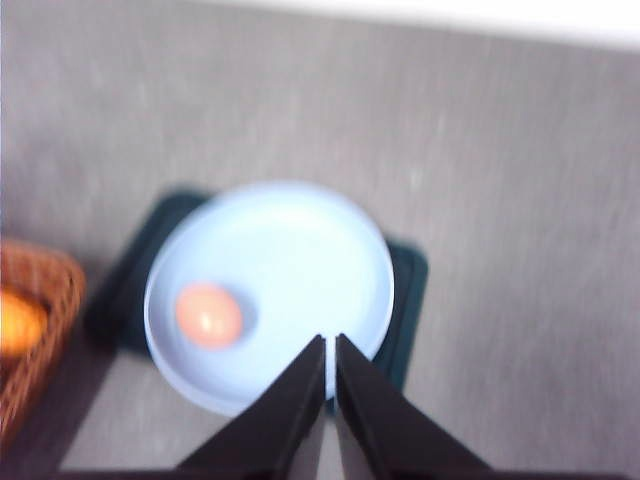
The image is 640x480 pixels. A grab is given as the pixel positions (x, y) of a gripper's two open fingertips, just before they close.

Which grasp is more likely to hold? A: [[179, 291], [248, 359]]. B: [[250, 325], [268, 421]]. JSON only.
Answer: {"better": "A", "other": "finger_hits_object"}

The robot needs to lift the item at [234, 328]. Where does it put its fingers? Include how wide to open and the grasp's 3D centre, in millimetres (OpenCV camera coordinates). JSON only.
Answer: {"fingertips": [[176, 347], [250, 300]], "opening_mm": 67, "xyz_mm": [-91, 68, 363]}

